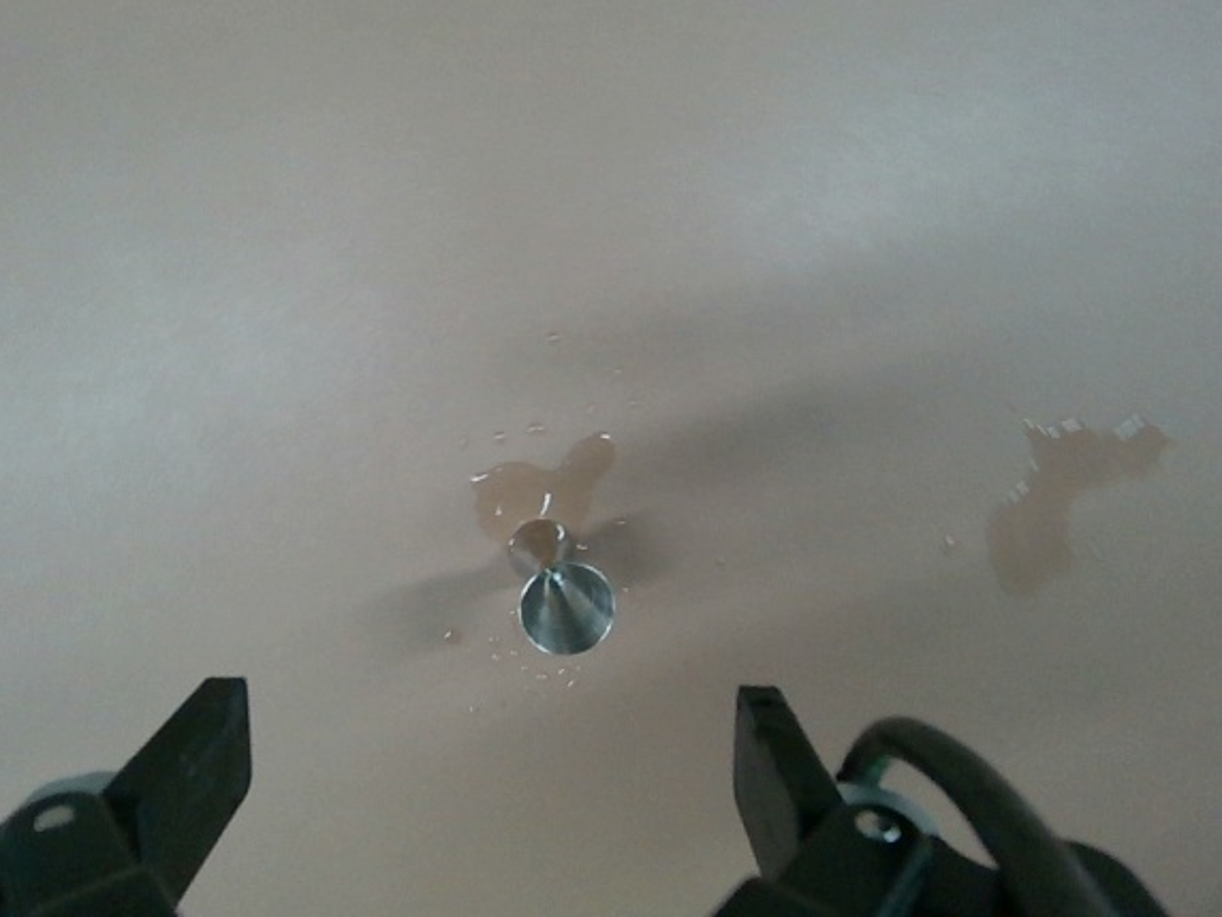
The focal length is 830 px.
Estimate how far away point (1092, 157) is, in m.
0.550
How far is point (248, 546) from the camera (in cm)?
50.7
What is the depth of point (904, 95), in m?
0.532
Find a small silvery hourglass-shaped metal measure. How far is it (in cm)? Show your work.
Pixel: (569, 616)
Edge pixels: (522, 592), (606, 577)
Size in pixels = √((606 − 522)² + (592 − 577)²) = 85 px
True size ≈ 4.3 cm
Distance from the camera = focal length × true size / size in pixels = 830 × 4.3 / 85 = 42.0 cm
